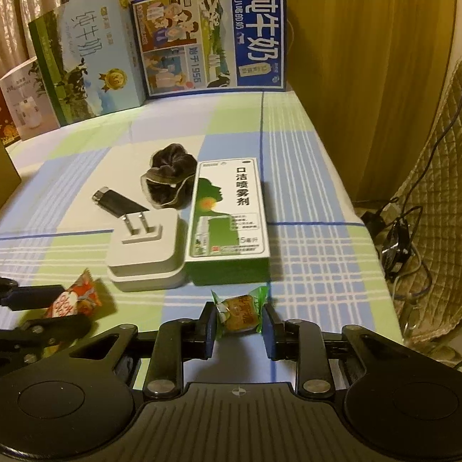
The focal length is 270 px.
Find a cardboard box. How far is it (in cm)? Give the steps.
Location: (228, 249)
Edges: (189, 223), (266, 220)
Size in the image = sqrt((266 - 189)**2 + (223 - 220)**2) = 77 px
True size ~ 5.5 cm
Distance from the camera = focal length * true size / size in the image = 270 * 5.5 / 77 = 19.3 cm
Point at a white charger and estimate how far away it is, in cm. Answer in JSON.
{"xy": [145, 254], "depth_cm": 18.1}
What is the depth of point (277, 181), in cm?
26.5
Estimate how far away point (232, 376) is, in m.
0.149
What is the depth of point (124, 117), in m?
0.420
